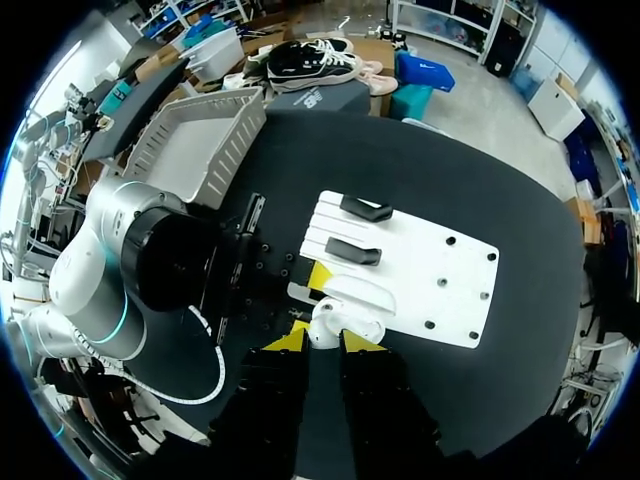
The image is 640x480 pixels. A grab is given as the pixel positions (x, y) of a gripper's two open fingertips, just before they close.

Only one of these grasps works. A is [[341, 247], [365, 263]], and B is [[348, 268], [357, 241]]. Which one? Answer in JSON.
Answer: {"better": "B", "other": "too_narrow"}

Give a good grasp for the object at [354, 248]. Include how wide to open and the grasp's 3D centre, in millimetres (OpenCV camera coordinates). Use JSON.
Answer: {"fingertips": [[347, 270], [356, 239]], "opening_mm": 42, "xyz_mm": [36, 5, 273]}

